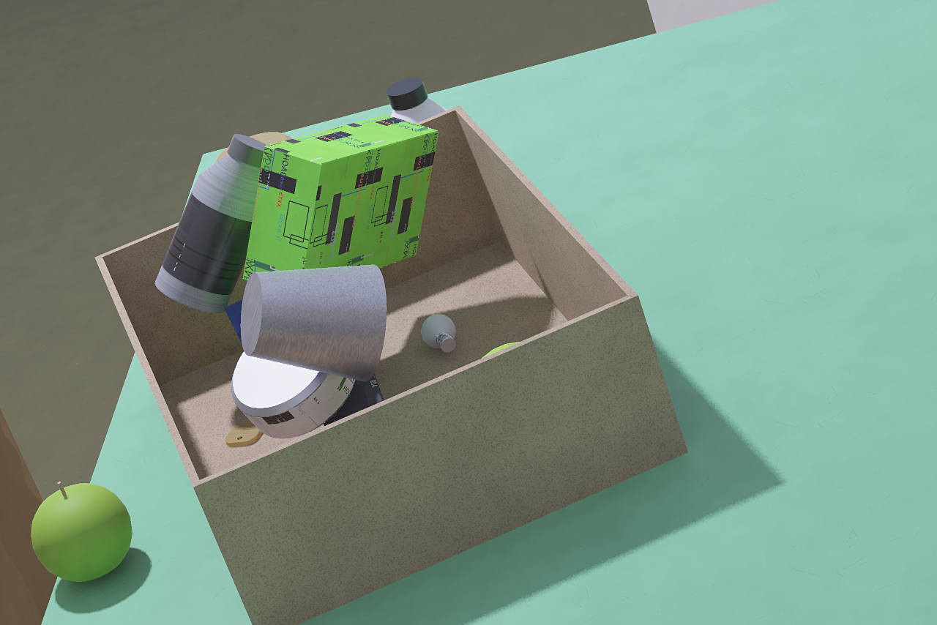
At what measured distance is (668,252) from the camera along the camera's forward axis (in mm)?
1864

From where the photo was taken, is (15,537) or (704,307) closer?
(704,307)

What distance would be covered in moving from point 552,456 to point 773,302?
0.249 m

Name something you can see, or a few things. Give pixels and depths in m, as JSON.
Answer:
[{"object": "bulb", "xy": [439, 332], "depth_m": 1.818}, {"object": "key", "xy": [243, 435], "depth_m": 1.806}]

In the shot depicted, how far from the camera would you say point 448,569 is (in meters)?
1.582

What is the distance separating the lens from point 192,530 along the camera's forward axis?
172.4 centimetres

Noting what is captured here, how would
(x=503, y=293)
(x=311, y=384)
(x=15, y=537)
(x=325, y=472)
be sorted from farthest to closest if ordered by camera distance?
(x=15, y=537) > (x=503, y=293) > (x=311, y=384) > (x=325, y=472)

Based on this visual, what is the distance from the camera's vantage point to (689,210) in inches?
75.33

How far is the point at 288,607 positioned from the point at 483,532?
133mm

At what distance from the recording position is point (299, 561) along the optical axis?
1.563 m

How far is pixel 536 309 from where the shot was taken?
184.4 centimetres

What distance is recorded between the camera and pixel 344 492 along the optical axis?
1.554m

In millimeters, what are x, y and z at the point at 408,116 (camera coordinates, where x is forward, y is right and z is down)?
(1937, -46, -152)

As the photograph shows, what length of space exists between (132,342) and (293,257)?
127 millimetres

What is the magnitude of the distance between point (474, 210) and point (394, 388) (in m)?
0.204

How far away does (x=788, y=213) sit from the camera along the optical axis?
1.860 meters

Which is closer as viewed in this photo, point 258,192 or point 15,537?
point 258,192

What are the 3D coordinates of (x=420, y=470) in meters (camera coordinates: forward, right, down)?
(1.563, -0.030, 0.099)
